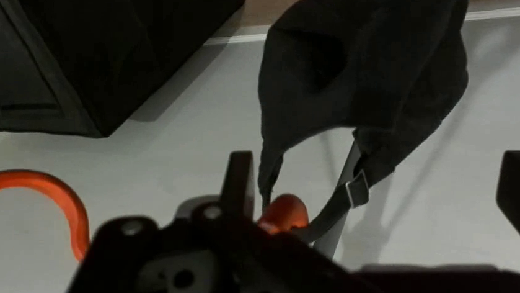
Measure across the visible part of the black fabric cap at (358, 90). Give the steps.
Physical span ≈ 13.8 cm
Edge pixels: (276, 21), (420, 143)
Span in pixels = √((420 − 276)² + (143 − 21)²) = 189 px
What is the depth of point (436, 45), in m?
0.283
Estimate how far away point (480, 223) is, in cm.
69.4
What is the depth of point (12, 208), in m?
1.098
